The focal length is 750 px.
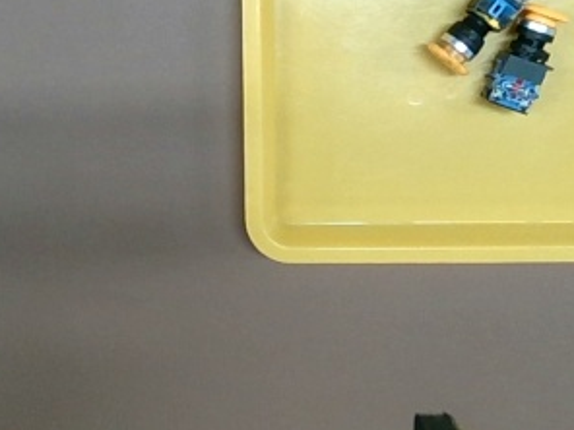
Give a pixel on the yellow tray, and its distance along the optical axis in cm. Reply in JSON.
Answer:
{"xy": [357, 155], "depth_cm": 61.8}

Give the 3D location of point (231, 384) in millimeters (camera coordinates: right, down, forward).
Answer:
(-50, 148, 672)

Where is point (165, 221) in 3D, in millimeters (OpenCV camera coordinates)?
(-102, 5, 630)

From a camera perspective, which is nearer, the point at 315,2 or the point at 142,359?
the point at 315,2

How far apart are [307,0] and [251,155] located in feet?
0.427

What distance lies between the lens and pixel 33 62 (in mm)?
589

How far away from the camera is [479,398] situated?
680mm

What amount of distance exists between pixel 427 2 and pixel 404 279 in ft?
0.755

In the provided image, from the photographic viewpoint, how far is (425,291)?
651 mm

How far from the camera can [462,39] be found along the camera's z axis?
0.564m

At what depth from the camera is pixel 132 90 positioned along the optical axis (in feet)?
1.961

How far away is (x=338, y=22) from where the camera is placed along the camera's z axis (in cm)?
58.7

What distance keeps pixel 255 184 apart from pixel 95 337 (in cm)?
20.1

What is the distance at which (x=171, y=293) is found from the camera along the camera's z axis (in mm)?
647

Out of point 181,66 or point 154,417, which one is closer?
point 181,66

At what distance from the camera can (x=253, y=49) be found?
0.573m

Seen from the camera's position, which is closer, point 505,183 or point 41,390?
point 505,183

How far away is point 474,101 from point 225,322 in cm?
27.8
